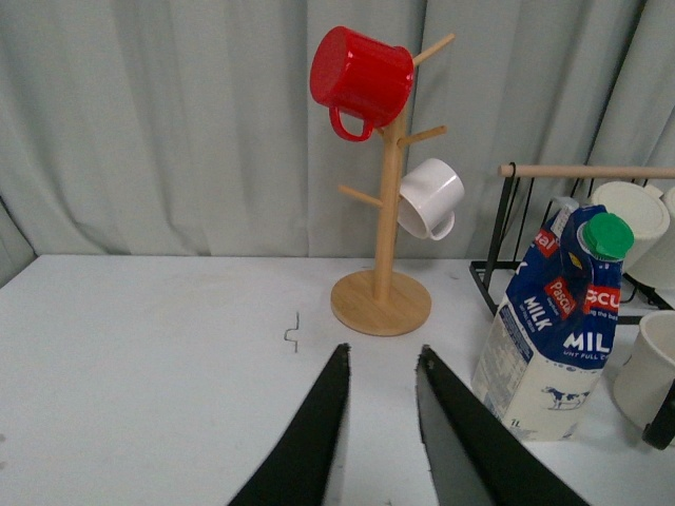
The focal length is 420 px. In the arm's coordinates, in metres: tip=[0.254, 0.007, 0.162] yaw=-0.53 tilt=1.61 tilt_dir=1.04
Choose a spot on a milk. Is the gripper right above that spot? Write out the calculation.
Milk: at (554, 337)
Spot straight below the gripper: below the image
Offset right in the image ≈ 0.150 m
Offset up in the image ≈ 0.157 m
Image right, in the arm's axes = (cos(yaw), sin(yaw)) = (cos(-0.53), sin(-0.53)) = (0.863, -0.506)
Image up, in the arm's axes = (-sin(yaw), cos(yaw)) = (0.506, 0.863)
Move = offset right × image right + offset up × image up = 0.150 × (0.863, -0.506) + 0.157 × (0.506, 0.863) = (0.209, 0.060) m
Target = tip + move = (0.254, 0.007) + (0.209, 0.060) = (0.463, 0.067) m
Distance to move = √(0.209² + 0.060²) = 0.217 m
Lined up (within 0.02 m)? 0.217 ≥ 0.02, so no
